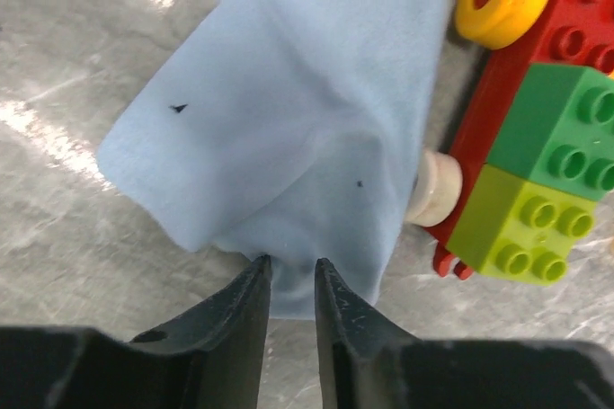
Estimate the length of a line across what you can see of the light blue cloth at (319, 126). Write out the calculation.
Real size ~ 9.9 cm
Endpoints: (199, 25), (435, 223)
Size in pixels = sqrt((435 - 199)**2 + (223 - 25)**2) = 308 px
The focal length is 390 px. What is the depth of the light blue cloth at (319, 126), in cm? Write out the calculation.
Distance from the camera = focal length * real size / size in pixels = 390 * 9.9 / 308 = 12.5 cm
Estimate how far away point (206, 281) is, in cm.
14.9
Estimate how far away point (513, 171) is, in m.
0.114
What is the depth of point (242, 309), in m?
0.091
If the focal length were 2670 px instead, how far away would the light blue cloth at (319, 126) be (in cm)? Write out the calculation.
Distance from the camera = focal length * real size / size in pixels = 2670 * 9.9 / 308 = 85.8 cm
